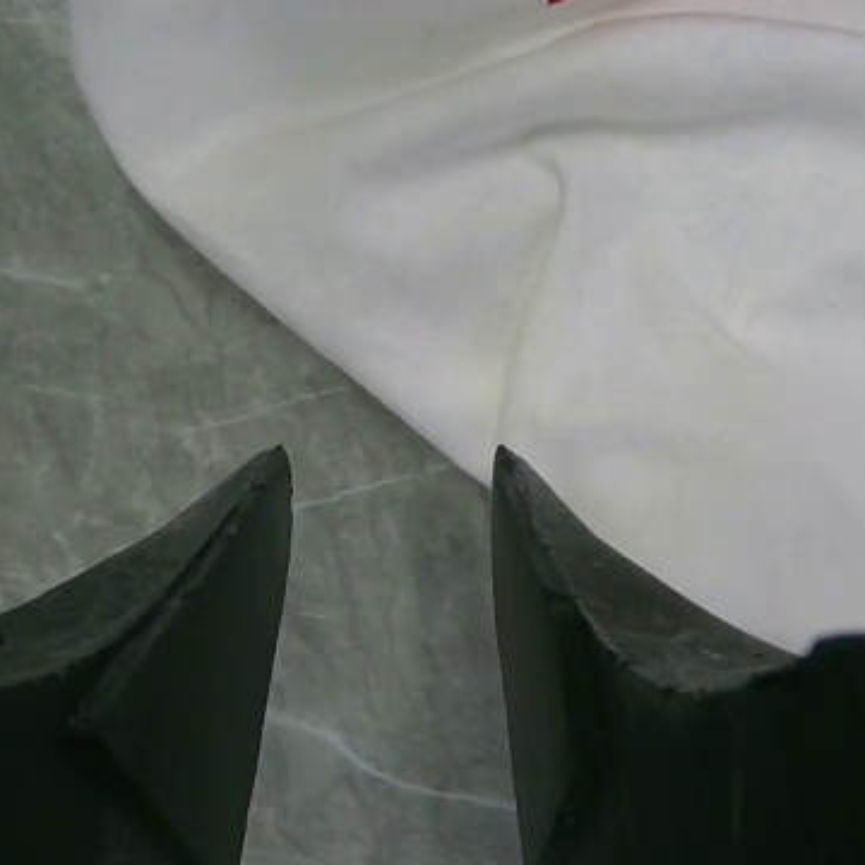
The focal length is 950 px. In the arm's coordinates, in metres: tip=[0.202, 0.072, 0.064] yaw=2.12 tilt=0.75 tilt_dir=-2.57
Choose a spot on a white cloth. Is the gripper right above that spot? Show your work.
White cloth: pixel (777, 239)
Spot straight below the gripper: (400, 424)
Gap right in the picture ≈ 0.078 m
Gap up in the picture ≈ 0.038 m
Picture right, in the arm's axes = (cos(yaw), sin(yaw)) = (cos(2.12), sin(2.12)) = (-0.522, 0.853)
Picture up, in the arm's axes = (-sin(yaw), cos(yaw)) = (-0.853, -0.522)
Move = gap right · picture right + gap up · picture up = 0.078 · (-0.522, 0.853) + 0.038 · (-0.853, -0.522) = (-0.073, 0.047) m
Goal = tip + move = (0.202, 0.072) + (-0.073, 0.047) = (0.129, 0.119) m
Distance to move = √((-0.073)² + 0.047²) = 0.087 m
Lined up (within 0.02 m)? 0.087 ≥ 0.02, so no
